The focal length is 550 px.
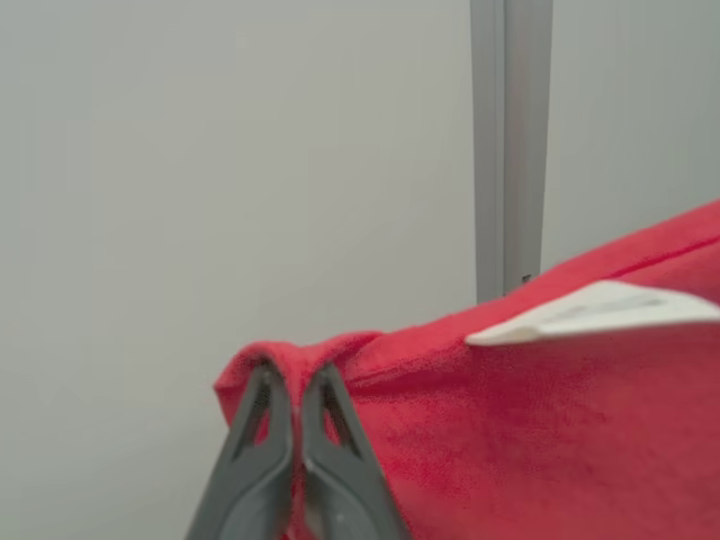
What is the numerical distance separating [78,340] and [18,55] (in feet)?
0.548

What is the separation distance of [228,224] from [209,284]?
0.043 meters

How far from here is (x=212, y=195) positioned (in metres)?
0.356

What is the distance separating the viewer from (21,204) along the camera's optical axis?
302mm

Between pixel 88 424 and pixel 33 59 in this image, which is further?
pixel 88 424

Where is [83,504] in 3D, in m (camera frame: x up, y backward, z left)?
(-0.172, -0.373, 0.204)

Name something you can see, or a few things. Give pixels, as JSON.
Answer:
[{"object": "garment", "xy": [712, 467]}, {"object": "white tag", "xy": [594, 313]}, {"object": "metal wall post", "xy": [512, 96]}]

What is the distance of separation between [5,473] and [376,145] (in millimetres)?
344

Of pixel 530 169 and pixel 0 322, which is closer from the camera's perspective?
pixel 0 322

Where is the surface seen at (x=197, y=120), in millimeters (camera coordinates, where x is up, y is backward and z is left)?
(90, -338, 99)

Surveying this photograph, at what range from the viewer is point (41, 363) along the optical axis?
0.331m

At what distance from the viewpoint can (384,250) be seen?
43.9cm

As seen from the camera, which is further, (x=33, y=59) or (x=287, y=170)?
(x=287, y=170)

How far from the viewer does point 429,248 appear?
0.467 m

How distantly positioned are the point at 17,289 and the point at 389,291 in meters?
0.269

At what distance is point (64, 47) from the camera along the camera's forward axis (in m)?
0.292

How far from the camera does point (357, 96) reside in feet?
1.272

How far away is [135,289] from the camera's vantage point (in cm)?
34.8
